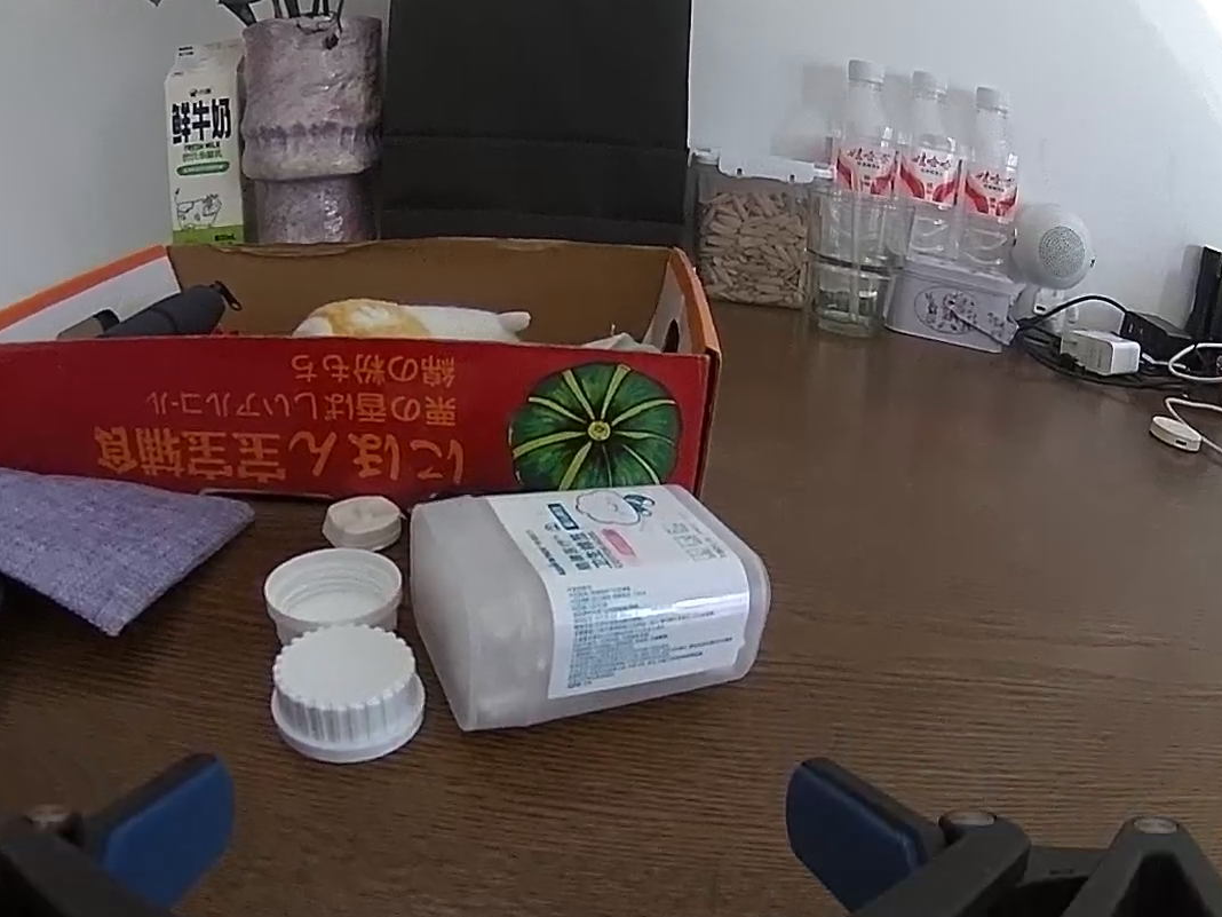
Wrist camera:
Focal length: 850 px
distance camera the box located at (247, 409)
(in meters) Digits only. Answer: 0.299
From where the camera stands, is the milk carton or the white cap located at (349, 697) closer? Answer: white cap
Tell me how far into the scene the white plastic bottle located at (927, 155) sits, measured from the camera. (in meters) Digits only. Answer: 0.620
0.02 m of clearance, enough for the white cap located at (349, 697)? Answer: No.
